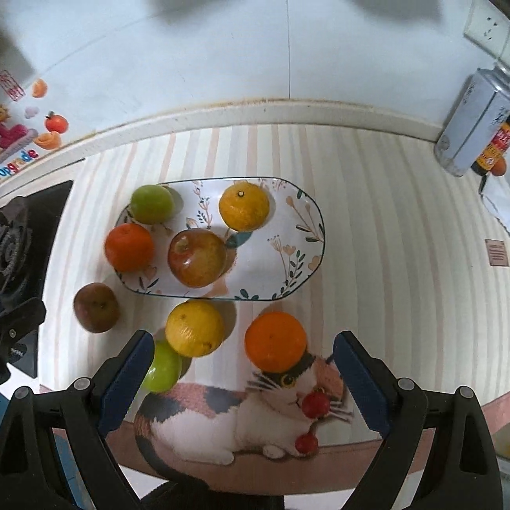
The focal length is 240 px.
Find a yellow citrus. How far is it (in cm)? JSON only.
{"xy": [243, 205], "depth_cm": 25.3}
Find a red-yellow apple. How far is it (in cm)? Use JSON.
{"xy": [197, 258], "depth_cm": 23.9}
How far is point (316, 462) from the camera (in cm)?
21.3
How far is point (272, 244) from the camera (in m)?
0.29
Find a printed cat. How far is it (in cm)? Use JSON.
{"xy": [244, 416], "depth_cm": 24.4}
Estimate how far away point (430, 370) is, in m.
0.22
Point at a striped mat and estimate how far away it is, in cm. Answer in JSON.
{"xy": [382, 235], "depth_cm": 28.4}
